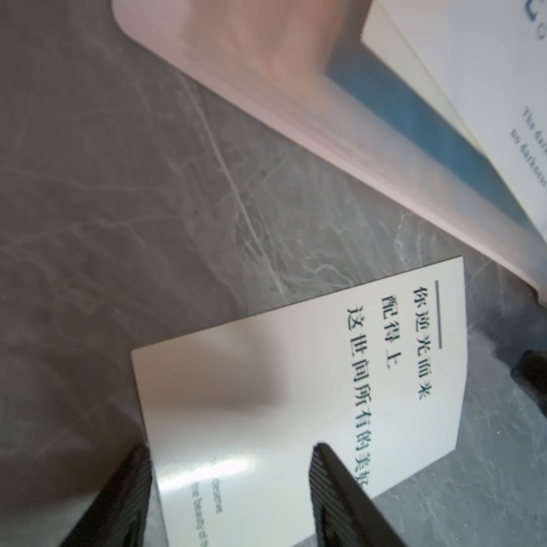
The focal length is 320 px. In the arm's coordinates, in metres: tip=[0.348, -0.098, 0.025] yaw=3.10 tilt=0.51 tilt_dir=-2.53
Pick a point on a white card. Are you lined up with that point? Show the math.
White card: pixel (286, 379)
Where the gripper would land: (220, 439)
Error right in the image ≈ 0.024 m
Error up in the image ≈ 0.015 m
Image right, in the arm's axes = (cos(yaw), sin(yaw)) = (cos(3.10), sin(3.10)) = (-0.999, 0.042)
Image up, in the arm's axes = (-sin(yaw), cos(yaw)) = (-0.042, -0.999)
Move = error right · image right + error up · image up = 0.024 · (-0.999, 0.042) + 0.015 · (-0.042, -0.999) = (-0.025, -0.014) m
Goal = tip + move = (0.348, -0.098) + (-0.025, -0.014) = (0.323, -0.112) m
Length of the move = √((-0.025)² + (-0.014)²) = 0.029 m
Lined up (within 0.02 m)? 0.029 ≥ 0.02, so no
